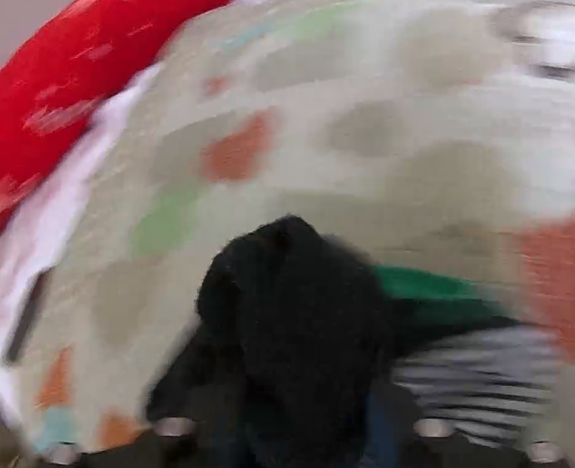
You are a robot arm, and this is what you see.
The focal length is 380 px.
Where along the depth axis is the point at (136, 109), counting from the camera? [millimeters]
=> 521 mm
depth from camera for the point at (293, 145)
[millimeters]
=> 306 mm
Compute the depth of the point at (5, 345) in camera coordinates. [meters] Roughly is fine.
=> 0.45 m
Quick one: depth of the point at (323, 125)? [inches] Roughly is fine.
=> 12 in
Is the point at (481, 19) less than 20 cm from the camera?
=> no
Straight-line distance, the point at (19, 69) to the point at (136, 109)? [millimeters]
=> 342 mm
